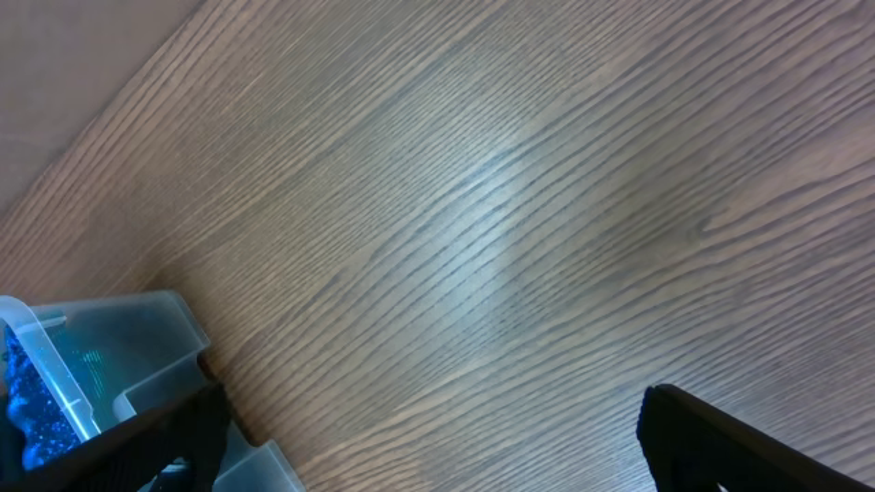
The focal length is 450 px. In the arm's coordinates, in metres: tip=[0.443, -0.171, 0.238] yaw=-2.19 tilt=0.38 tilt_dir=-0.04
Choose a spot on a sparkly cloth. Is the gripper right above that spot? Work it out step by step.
Sparkly cloth: pixel (34, 414)
Where the gripper would land: (505, 255)
Gap right in the picture: about -0.311 m
Gap up in the picture: about -0.108 m
Picture right, in the arm's axes = (cos(yaw), sin(yaw)) = (cos(-2.19), sin(-2.19)) = (-0.580, -0.814)
Picture up, in the arm's axes = (-sin(yaw), cos(yaw)) = (0.814, -0.580)
Move = gap right * picture right + gap up * picture up = -0.311 * (-0.580, -0.814) + (-0.108) * (0.814, -0.580) = (0.092, 0.316) m
Target = tip + move = (0.443, -0.171) + (0.092, 0.316) = (0.535, 0.145) m
Length of the move = sqrt(0.092^2 + 0.316^2) = 0.329 m
Lined up (within 0.02 m)? 0.329 >= 0.02, so no
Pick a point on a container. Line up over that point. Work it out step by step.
Container: pixel (114, 349)
Where the gripper would land: (505, 255)
Gap right in the picture: about -0.284 m
Gap up in the picture: about -0.072 m
Picture right, in the arm's axes = (cos(yaw), sin(yaw)) = (cos(-2.19), sin(-2.19)) = (-0.580, -0.814)
Picture up, in the arm's axes = (-sin(yaw), cos(yaw)) = (0.814, -0.580)
Move = gap right * picture right + gap up * picture up = -0.284 * (-0.580, -0.814) + (-0.072) * (0.814, -0.580) = (0.106, 0.273) m
Target = tip + move = (0.443, -0.171) + (0.106, 0.273) = (0.549, 0.102) m
Length of the move = sqrt(0.106^2 + 0.273^2) = 0.293 m
Lined up already (within 0.02 m)? 0.293 >= 0.02, so no
